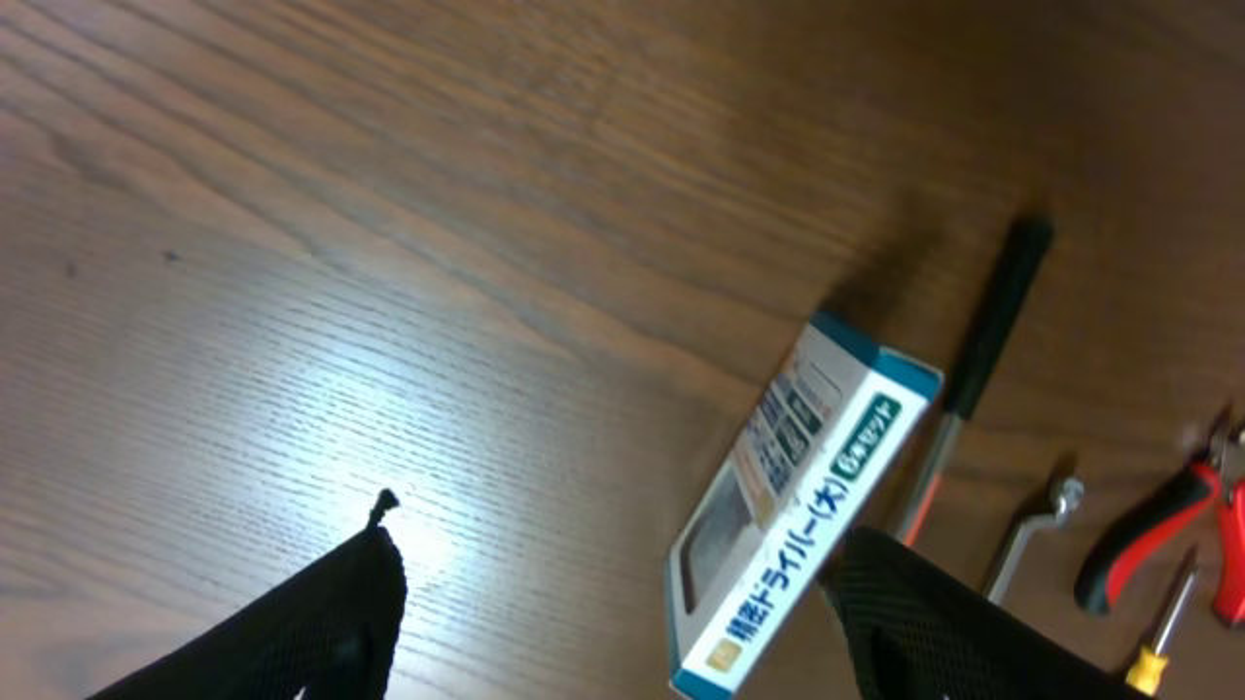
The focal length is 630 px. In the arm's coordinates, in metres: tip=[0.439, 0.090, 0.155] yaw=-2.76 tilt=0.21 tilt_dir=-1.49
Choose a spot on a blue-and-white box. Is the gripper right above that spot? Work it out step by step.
Blue-and-white box: at (849, 395)
Spot straight below the gripper: (593, 340)
Error right in the picture ≈ 0.074 m
Error up in the picture ≈ -0.001 m
Picture right, in the arm's axes = (cos(yaw), sin(yaw)) = (cos(-2.76), sin(-2.76)) = (-0.928, -0.372)
Picture up, in the arm's axes = (-sin(yaw), cos(yaw)) = (0.372, -0.928)
Move = error right × picture right + error up × picture up = 0.074 × (-0.928, -0.372) + (-0.001) × (0.372, -0.928) = (-0.069, -0.027) m
Target = tip + move = (0.439, 0.090) + (-0.069, -0.027) = (0.370, 0.063) m
Length of the move = √((-0.069)² + (-0.027)²) = 0.074 m
Lined up (within 0.02 m)? 0.074 ≥ 0.02, so no
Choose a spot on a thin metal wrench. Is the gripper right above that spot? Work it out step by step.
Thin metal wrench: at (1065, 492)
Spot straight below the gripper: (593, 340)
Error right in the picture ≈ 0.203 m
Error up in the picture ≈ -0.067 m
Picture right, in the arm's axes = (cos(yaw), sin(yaw)) = (cos(-2.76), sin(-2.76)) = (-0.928, -0.372)
Picture up, in the arm's axes = (-sin(yaw), cos(yaw)) = (0.372, -0.928)
Move = error right × picture right + error up × picture up = 0.203 × (-0.928, -0.372) + (-0.067) × (0.372, -0.928) = (-0.213, -0.013) m
Target = tip + move = (0.439, 0.090) + (-0.213, -0.013) = (0.226, 0.077) m
Length of the move = √((-0.213)² + (-0.013)²) = 0.213 m
Lined up (within 0.02 m)? 0.213 ≥ 0.02, so no
